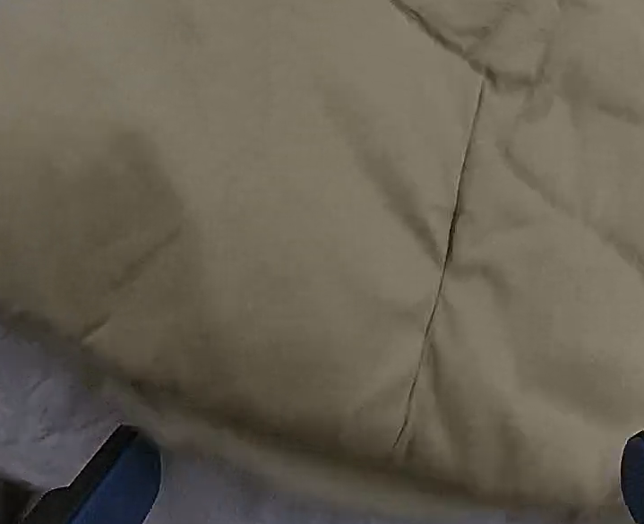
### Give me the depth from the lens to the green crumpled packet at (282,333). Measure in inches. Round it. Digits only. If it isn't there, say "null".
null

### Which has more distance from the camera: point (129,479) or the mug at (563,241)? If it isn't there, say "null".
null

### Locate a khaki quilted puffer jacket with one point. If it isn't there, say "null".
(382,126)

